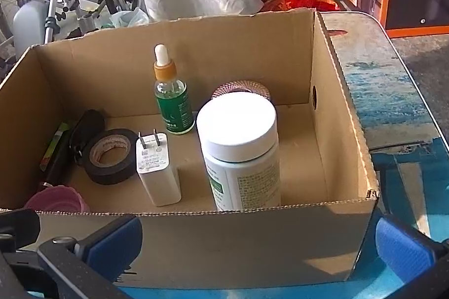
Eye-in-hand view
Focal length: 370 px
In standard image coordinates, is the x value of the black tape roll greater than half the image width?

No.

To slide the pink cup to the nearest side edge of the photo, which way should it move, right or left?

Left.

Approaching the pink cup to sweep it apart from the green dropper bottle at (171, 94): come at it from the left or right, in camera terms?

Right.

